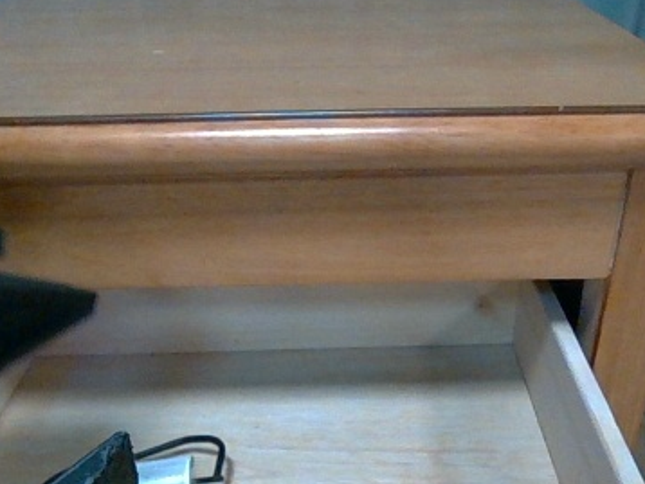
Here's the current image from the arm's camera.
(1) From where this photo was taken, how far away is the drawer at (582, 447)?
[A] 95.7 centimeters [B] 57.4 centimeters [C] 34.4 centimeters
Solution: C
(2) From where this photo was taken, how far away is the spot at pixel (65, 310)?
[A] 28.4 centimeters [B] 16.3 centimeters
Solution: A
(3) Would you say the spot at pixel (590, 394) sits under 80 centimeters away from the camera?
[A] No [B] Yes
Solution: B
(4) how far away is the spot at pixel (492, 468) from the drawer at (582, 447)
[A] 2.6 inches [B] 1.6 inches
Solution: A
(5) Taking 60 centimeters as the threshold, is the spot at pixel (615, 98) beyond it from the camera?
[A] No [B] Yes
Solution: A
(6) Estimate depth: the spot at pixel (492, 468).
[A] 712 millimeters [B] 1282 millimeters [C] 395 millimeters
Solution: C
